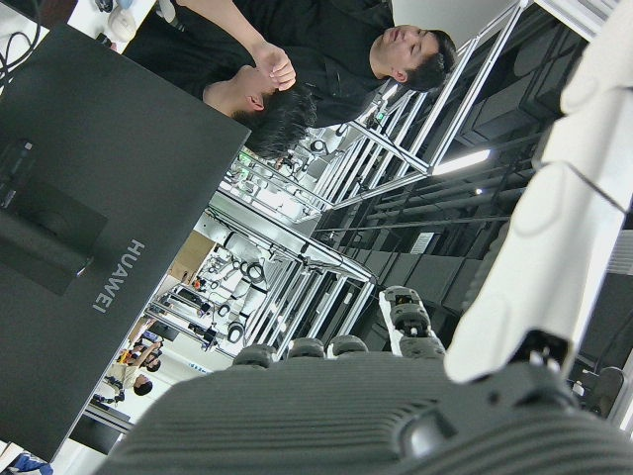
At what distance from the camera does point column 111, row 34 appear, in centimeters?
approximately 100.9 cm
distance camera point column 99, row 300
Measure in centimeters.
approximately 61.9 cm
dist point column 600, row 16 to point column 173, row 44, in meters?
approximately 1.152 m
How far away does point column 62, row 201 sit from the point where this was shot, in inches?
approximately 24.5 in
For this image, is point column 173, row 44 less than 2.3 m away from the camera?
yes
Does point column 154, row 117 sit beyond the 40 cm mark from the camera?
yes
